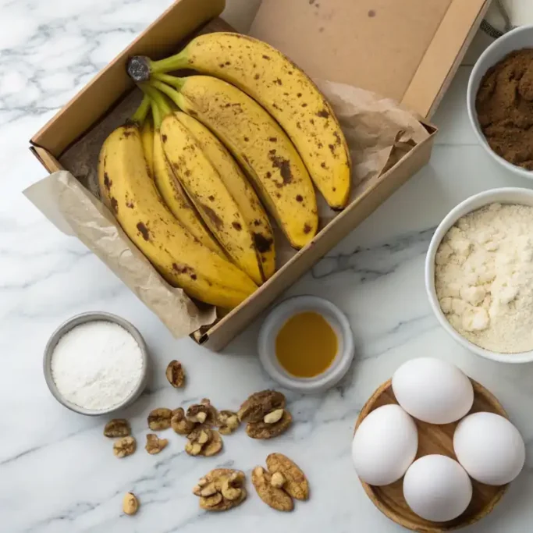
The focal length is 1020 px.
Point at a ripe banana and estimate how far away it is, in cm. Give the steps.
Position in the image: (276, 101)
Edge pixels: (200, 35), (348, 168)
Size in pixels = √((348 − 200)² + (168 − 35)²) = 199 px
True size ≈ 14.3 cm
Depth = focal length × true size / size in pixels = 1020 × 14.3 / 199 = 73.3 cm
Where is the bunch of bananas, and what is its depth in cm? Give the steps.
Position in the image: (222, 165)
Edge pixels: (184, 289), (263, 42)
Size in pixels = √((263 − 184)² + (289 − 42)²) = 259 px
True size ≈ 18.4 cm
Depth = focal length × true size / size in pixels = 1020 × 18.4 / 259 = 72.5 cm
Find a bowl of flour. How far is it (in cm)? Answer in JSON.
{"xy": [512, 274], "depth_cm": 72.6}
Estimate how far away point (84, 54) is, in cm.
80.6
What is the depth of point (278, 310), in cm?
76.6
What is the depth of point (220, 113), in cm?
72.6
